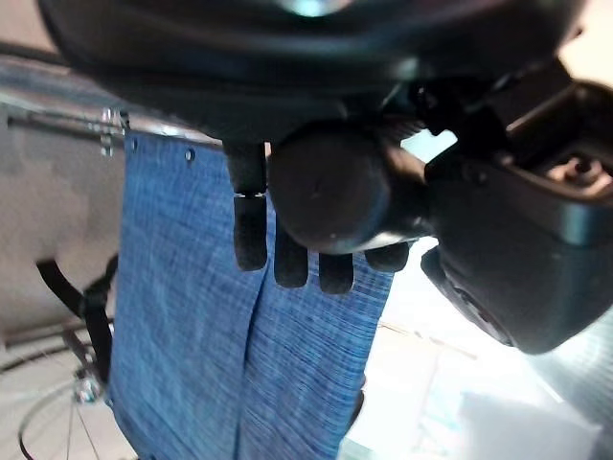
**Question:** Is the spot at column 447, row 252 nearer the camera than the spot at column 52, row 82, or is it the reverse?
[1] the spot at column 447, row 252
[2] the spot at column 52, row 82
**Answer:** 1

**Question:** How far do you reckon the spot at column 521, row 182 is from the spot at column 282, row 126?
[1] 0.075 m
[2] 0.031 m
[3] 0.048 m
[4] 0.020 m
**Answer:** 3

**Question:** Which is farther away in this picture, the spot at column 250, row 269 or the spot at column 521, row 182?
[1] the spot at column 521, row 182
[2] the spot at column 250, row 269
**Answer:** 2

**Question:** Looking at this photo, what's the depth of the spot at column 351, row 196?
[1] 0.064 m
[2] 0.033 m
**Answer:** 1

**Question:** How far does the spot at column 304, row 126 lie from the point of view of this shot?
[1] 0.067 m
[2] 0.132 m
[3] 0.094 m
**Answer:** 1

